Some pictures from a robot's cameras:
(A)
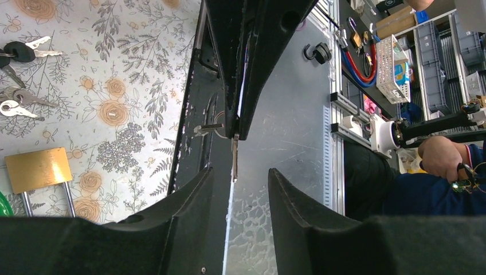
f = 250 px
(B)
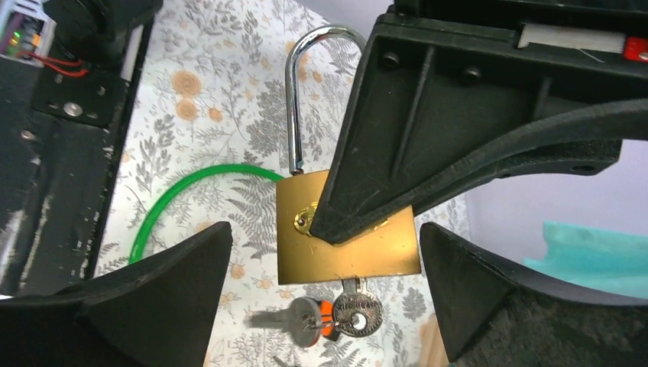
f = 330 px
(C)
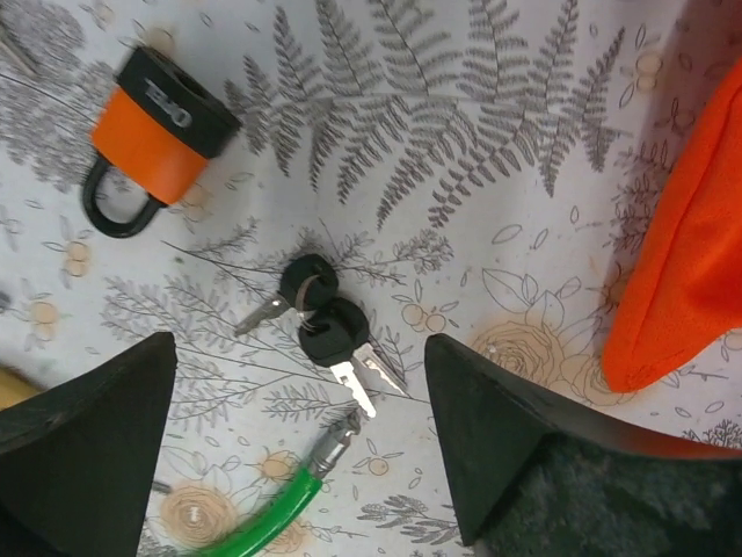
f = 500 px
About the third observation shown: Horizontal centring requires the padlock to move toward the right.
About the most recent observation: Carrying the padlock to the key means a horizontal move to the right in the frame.
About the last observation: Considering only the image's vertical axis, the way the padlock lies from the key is up.
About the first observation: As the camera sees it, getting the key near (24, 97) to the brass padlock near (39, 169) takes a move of 2.7 cm right, 8.8 cm down and 0.9 cm back.
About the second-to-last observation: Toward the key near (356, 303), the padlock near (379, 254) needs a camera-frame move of 0.9 cm left, 1.9 cm down and 0.0 cm forward.
